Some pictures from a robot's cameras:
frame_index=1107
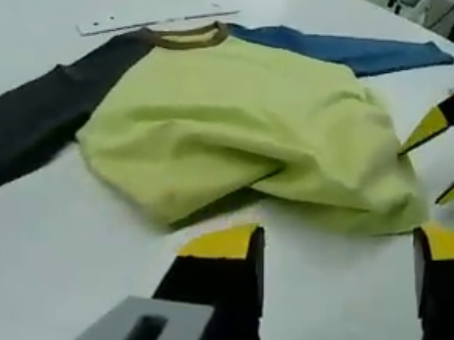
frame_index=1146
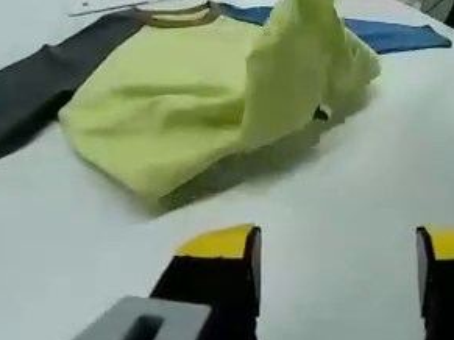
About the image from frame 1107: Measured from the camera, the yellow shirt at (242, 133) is 25 cm away.
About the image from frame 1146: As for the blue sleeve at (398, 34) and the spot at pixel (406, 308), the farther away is the blue sleeve at (398, 34).
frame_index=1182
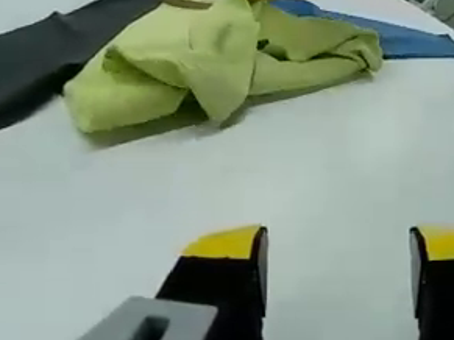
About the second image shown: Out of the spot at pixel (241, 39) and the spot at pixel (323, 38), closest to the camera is the spot at pixel (323, 38).
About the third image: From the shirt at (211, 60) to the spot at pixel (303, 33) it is 15 cm.
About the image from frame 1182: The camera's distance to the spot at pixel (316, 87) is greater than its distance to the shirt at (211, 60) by 7 cm.
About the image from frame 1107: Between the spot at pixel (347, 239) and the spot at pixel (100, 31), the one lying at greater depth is the spot at pixel (100, 31).
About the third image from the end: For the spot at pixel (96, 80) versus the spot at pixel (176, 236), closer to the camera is the spot at pixel (176, 236).
